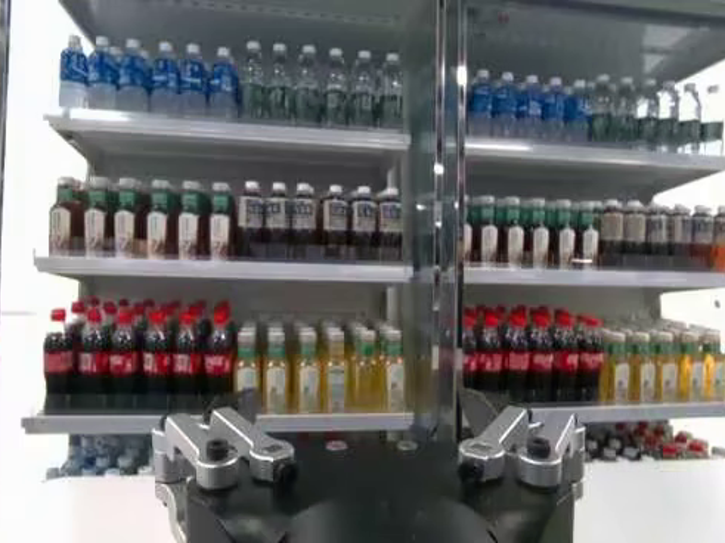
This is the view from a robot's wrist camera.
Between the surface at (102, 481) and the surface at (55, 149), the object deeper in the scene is the surface at (55, 149).
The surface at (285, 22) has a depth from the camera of 1341 mm.
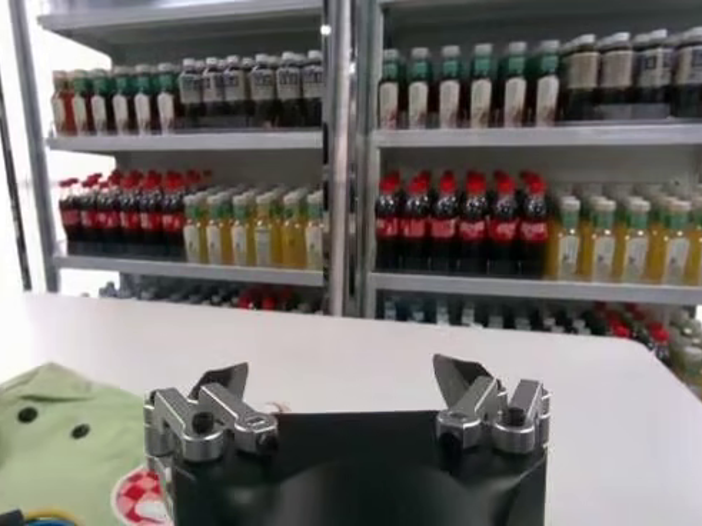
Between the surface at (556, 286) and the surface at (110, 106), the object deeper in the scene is the surface at (110, 106).
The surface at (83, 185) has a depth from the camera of 1426 mm.
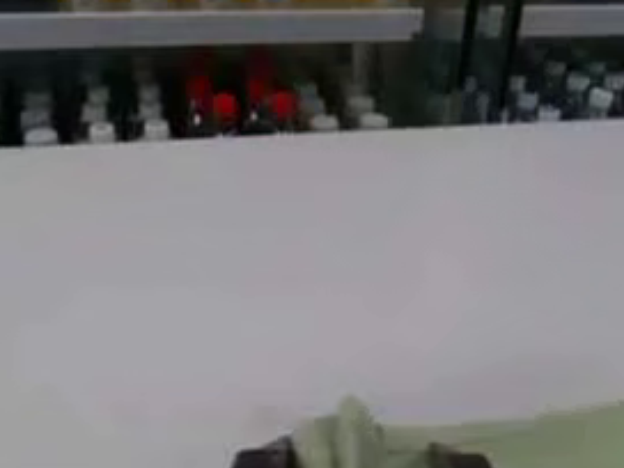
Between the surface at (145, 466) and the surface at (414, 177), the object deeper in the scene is the surface at (414, 177).
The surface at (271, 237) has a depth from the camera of 358 mm.
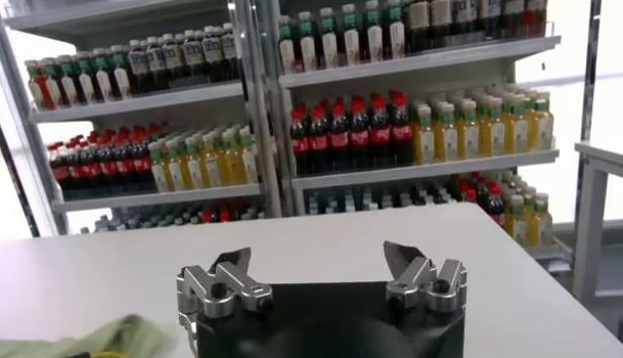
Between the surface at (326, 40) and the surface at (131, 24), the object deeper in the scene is the surface at (131, 24).
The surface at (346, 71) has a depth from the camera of 1114 mm.
